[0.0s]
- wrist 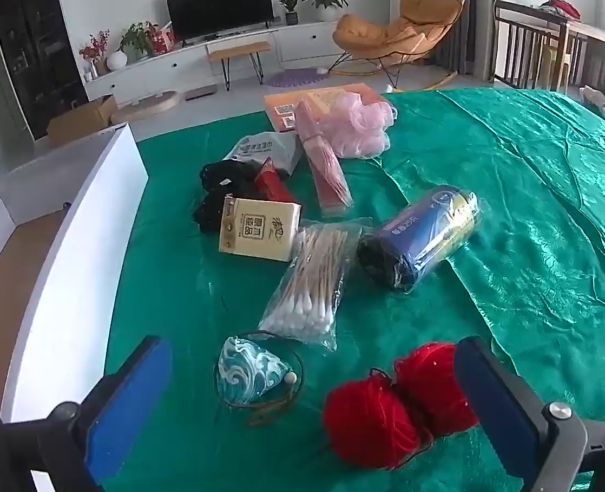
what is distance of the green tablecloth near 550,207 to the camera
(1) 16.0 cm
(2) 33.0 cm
(2)
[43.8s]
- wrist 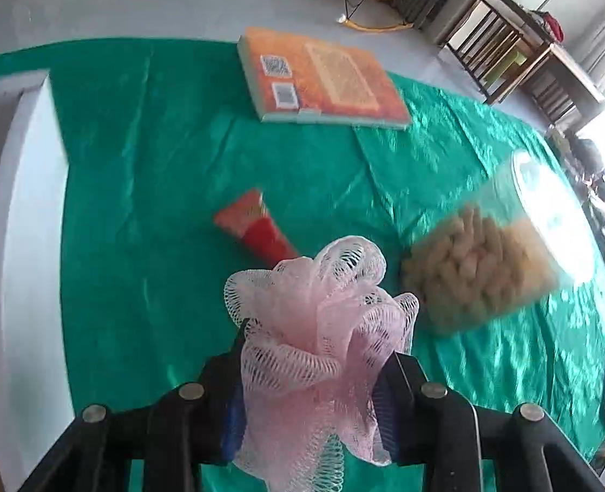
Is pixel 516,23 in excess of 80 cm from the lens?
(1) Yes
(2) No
(1)
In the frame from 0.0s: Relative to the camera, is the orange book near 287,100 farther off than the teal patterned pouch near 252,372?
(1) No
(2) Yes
(2)
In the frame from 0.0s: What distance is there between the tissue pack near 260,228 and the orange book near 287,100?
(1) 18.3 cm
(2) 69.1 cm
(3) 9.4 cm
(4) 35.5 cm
(4)
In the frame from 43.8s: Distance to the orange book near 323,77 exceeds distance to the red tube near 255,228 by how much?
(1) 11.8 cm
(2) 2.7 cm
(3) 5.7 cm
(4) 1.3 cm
(1)
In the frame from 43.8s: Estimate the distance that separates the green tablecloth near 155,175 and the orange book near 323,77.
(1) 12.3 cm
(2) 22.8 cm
(2)
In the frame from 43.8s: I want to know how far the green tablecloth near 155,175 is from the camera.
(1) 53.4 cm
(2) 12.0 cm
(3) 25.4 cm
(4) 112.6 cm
(3)
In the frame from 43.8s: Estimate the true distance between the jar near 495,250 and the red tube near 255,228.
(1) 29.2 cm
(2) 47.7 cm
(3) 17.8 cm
(3)
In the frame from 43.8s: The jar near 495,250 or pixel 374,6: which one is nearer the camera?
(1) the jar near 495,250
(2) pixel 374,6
(1)
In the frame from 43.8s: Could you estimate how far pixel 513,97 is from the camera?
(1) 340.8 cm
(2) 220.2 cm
(2)
